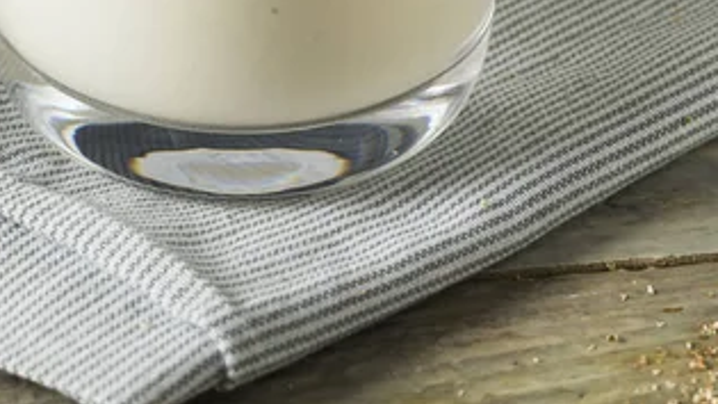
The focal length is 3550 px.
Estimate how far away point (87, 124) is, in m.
0.58
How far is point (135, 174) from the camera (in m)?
0.58
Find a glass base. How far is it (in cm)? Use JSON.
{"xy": [245, 147], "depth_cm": 57.2}
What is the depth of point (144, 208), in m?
0.58
